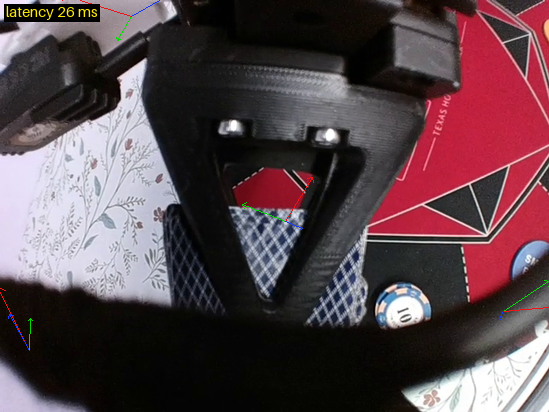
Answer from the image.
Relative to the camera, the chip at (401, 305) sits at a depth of 18.7 cm.
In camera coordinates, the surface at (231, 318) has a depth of 7.9 cm.
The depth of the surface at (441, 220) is 19.5 cm.
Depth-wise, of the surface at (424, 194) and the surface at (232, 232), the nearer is the surface at (232, 232).
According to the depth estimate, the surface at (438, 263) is 19.2 cm from the camera.
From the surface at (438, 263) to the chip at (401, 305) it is 4.3 cm.
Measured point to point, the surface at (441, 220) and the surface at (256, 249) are 17.3 cm apart.
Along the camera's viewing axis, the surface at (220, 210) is 7.1 cm out.
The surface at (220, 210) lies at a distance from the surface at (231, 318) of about 3.3 cm.
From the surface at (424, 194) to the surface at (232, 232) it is 18.0 cm.
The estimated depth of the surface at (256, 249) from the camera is 8.4 cm.
